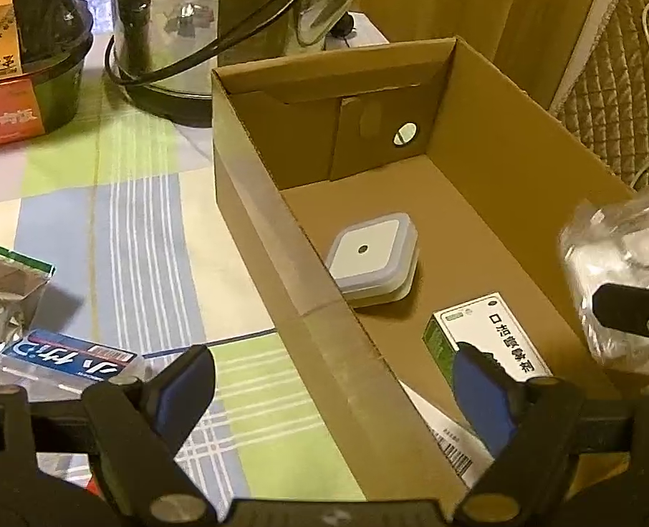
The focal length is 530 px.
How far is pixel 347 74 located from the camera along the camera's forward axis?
377mm

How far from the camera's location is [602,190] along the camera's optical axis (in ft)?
1.045

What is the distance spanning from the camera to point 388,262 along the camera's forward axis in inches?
13.42

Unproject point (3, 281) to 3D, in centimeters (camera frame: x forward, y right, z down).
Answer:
(29.7, -20.5, 1.5)

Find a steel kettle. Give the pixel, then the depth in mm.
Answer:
(218,6), 413 mm

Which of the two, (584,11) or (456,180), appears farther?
(584,11)

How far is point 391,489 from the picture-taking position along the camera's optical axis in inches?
9.66

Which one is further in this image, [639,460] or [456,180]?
[456,180]

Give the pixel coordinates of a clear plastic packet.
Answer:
(625, 256)

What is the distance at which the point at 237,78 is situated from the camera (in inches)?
13.32

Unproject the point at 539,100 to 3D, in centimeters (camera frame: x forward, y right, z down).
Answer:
(95.7, 42.3, -31.7)

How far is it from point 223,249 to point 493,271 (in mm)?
213

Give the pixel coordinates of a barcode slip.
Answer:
[454,434]

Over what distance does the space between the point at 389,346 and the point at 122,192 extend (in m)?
0.251

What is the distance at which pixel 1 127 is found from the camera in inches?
16.29

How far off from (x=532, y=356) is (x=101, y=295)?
0.300 m

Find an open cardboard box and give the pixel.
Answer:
[268,227]

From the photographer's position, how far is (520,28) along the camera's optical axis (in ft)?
2.643

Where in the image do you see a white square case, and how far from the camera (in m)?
(371, 262), 0.349 m

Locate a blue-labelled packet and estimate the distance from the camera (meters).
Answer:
(66, 353), 0.287 meters

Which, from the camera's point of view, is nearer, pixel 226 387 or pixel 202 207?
pixel 226 387

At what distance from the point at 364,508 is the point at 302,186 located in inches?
15.72

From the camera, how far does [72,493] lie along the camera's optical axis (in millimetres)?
61
